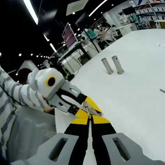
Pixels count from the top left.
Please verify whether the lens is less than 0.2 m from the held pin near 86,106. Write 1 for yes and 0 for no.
1
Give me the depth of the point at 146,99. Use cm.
10.9 cm
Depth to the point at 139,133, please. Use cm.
7.3 cm
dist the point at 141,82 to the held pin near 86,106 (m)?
0.155 m
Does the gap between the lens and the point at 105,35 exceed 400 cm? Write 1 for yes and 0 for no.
0
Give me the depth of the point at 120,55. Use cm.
32.7 cm
